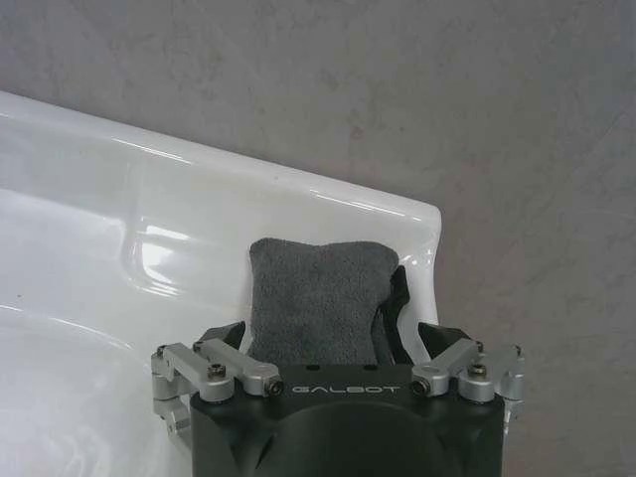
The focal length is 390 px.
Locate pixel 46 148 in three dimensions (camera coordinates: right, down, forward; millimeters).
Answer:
(-178, -61, 255)

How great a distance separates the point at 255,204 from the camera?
0.884 ft

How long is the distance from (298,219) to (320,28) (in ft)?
0.392

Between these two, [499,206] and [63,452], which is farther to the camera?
[499,206]

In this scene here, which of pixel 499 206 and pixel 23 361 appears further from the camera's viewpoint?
pixel 499 206

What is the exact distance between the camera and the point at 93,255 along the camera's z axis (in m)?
0.265

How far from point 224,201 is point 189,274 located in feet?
0.185

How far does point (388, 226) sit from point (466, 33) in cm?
12.5

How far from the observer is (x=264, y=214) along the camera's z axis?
0.889ft

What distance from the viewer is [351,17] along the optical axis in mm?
215

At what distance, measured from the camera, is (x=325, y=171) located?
11.08 inches

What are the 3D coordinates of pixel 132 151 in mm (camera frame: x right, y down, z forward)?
(-121, -59, 258)

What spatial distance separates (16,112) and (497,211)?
0.342 m

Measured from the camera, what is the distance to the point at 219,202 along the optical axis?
26.8 cm

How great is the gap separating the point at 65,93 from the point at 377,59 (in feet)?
0.680

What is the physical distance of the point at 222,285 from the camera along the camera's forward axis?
269 millimetres

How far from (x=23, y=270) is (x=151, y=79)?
0.150 meters

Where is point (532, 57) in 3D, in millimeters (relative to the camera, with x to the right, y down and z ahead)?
(126, -106, 221)

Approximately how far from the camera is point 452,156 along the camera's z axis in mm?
266

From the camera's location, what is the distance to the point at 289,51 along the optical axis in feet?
0.752
